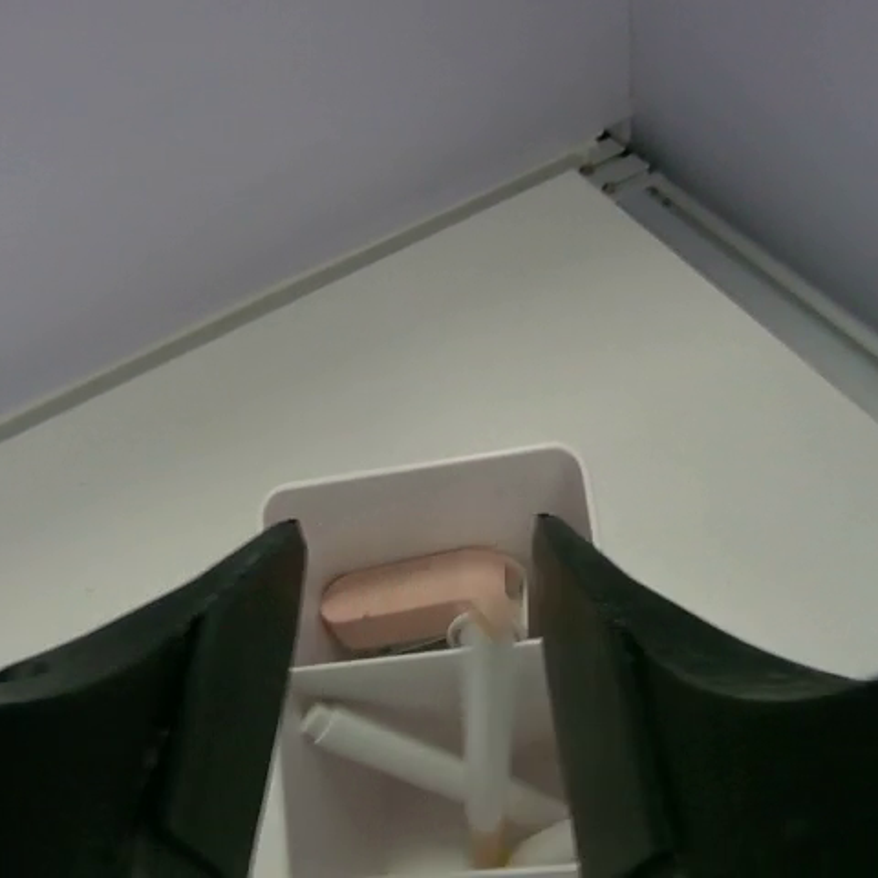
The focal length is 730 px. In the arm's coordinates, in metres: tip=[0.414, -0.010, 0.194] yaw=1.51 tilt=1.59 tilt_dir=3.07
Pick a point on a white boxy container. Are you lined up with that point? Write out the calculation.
White boxy container: at (355, 824)
Spot straight below the gripper: (483, 667)
Gap right in the picture ~ -0.053 m
Gap up in the picture ~ -0.024 m
Picture right, in the arm's axes = (cos(yaw), sin(yaw)) = (cos(1.51), sin(1.51)) = (0.061, 0.998)
Picture up, in the arm's axes = (-sin(yaw), cos(yaw)) = (-0.998, 0.061)
Move = gap right * picture right + gap up * picture up = -0.053 * (0.061, 0.998) + (-0.024) * (-0.998, 0.061) = (0.021, -0.054) m
Target = tip + move = (0.414, -0.010) + (0.021, -0.054) = (0.435, -0.064) m
Length of the move = sqrt(0.021**2 + (-0.054)**2) = 0.058 m
Lined up (within 0.02 m)? 0.058 >= 0.02, so no
